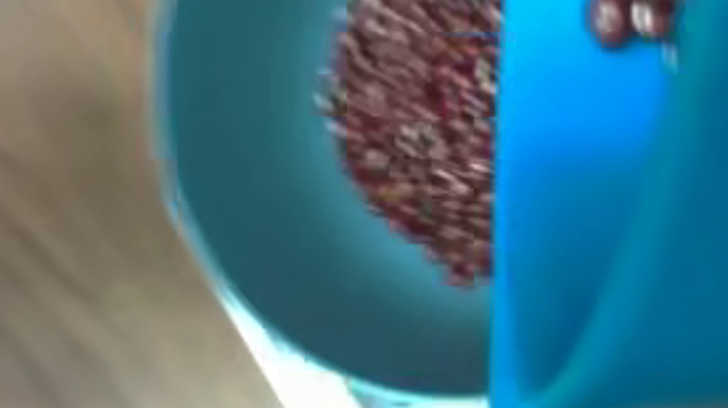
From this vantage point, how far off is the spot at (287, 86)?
0.265 m.
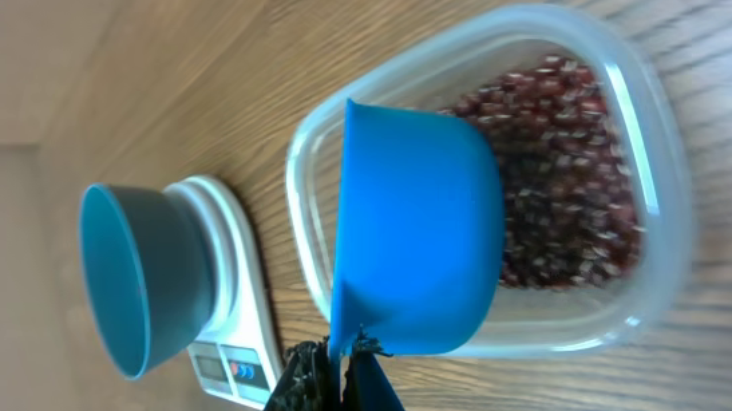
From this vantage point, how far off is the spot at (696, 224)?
0.174 m.
